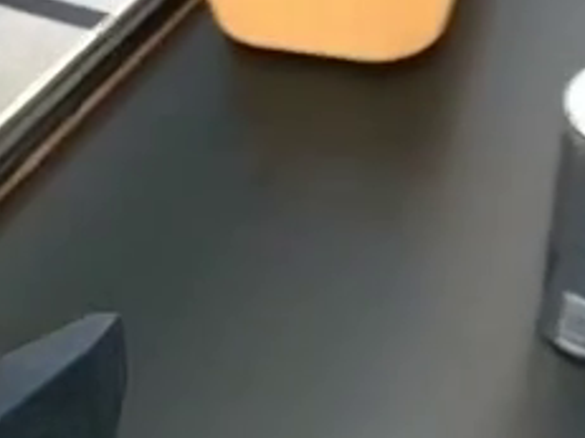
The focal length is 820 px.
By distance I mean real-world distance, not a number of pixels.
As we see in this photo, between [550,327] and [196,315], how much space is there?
0.569ft

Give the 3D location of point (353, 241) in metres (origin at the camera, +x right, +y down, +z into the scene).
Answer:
(0.033, 0.012, 0.436)

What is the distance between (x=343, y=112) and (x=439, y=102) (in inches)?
2.31

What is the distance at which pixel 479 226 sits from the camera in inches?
16.98

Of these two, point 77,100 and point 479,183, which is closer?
point 479,183

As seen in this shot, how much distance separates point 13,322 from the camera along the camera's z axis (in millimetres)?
429

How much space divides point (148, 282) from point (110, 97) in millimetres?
156

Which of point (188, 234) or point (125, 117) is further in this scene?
point (125, 117)

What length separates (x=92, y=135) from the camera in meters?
0.52

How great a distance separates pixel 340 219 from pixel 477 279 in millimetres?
82

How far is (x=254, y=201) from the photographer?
46.2 centimetres

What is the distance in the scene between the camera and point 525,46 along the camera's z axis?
20.39 inches

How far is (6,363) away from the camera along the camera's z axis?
0.09 meters

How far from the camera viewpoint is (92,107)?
53.0 centimetres

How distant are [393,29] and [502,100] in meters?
0.08

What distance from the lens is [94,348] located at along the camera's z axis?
96mm

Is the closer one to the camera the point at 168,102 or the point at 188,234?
the point at 188,234

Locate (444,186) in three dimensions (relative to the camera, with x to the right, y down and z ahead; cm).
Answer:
(8.5, -1.8, 45.1)

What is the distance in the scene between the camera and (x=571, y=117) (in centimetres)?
28.6

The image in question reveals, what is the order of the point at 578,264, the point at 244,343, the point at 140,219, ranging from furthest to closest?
the point at 140,219 > the point at 244,343 > the point at 578,264

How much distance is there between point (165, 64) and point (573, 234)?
0.32 meters

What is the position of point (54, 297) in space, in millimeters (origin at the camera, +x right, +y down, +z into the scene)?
(-124, 41, 437)

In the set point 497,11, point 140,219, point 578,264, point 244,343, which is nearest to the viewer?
point 578,264
